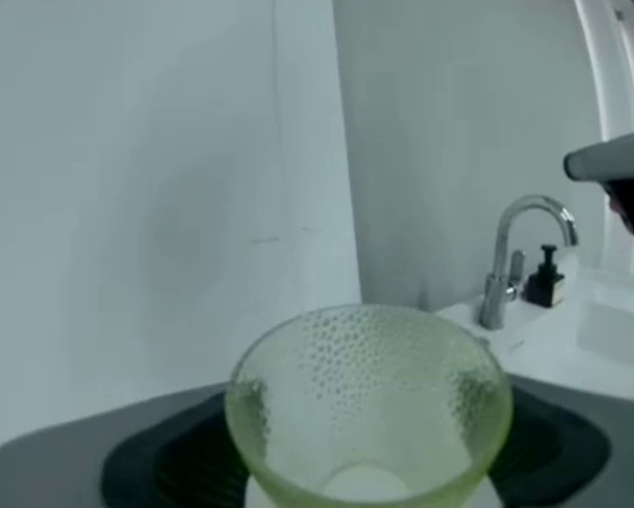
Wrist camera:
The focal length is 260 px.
### What's the additional depth of the spot at pixel x=537, y=307 compared with the spot at pixel x=146, y=242?
Relative to the camera, the spot at pixel x=537, y=307 is deeper than the spot at pixel x=146, y=242 by 13.4 centimetres.

### What's the depth to the spot at pixel x=311, y=36?
The depth at the spot at pixel x=311, y=36 is 37.2 centimetres.

### What's the range from the camera to the spot at pixel x=236, y=286?
Looking through the camera, the spot at pixel x=236, y=286 is about 41.8 centimetres away.

### Looking at this photo, what's the depth of the spot at pixel x=127, y=161?
The photo places the spot at pixel x=127, y=161 at a depth of 34.2 centimetres.

### How far into the scene is the spot at pixel x=501, y=178, counting from the camera?
The camera's distance to the spot at pixel x=501, y=178 comes out to 63.0 centimetres.

### Work out how far the spot at pixel x=433, y=214 is from the camera's viewpoint.
The spot at pixel x=433, y=214 appears at a camera distance of 58.9 centimetres.

